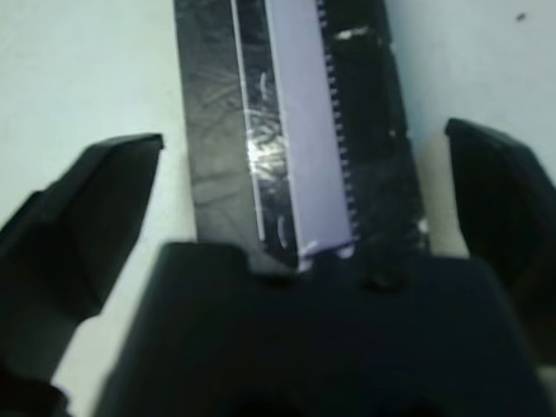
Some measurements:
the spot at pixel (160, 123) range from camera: 11 cm
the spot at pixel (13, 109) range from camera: 12 cm
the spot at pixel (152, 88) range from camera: 11 cm
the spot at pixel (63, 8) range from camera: 11 cm
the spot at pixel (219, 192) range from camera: 9 cm
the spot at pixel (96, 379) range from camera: 11 cm
